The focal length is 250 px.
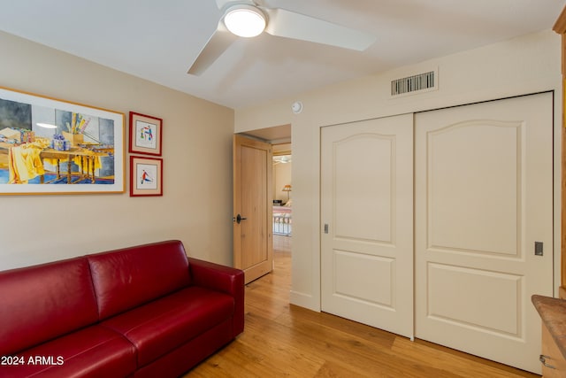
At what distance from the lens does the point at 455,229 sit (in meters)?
2.04

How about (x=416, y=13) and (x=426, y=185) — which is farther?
(x=426, y=185)

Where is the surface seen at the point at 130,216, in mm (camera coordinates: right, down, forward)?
(-1470, 264, 2389)

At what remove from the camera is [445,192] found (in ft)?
6.83

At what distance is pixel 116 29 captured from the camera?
67.1 inches

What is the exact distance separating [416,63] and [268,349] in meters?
2.76

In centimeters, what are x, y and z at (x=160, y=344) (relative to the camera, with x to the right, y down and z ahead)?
(-78, 100, 159)

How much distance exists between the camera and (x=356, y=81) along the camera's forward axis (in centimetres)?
246

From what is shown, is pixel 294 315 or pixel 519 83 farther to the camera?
pixel 294 315

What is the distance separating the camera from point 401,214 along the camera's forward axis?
2246 millimetres

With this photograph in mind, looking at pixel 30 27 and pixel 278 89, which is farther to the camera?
pixel 278 89

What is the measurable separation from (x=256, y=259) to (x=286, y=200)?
18.3 ft

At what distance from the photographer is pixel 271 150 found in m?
3.94

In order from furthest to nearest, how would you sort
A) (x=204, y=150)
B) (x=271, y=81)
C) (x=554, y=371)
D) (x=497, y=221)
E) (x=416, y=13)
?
(x=204, y=150)
(x=271, y=81)
(x=497, y=221)
(x=416, y=13)
(x=554, y=371)

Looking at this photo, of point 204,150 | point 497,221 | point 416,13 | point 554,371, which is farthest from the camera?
point 204,150

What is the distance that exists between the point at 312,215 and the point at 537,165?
72.4 inches

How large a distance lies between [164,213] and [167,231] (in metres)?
0.20

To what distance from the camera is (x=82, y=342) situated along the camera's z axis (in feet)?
4.88

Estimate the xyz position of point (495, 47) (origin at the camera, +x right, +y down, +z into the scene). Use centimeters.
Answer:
(160, -106, 186)

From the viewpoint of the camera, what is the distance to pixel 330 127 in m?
2.65

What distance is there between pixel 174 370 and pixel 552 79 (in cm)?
325

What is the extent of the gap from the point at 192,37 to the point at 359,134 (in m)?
1.67

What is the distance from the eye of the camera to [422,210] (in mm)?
2182
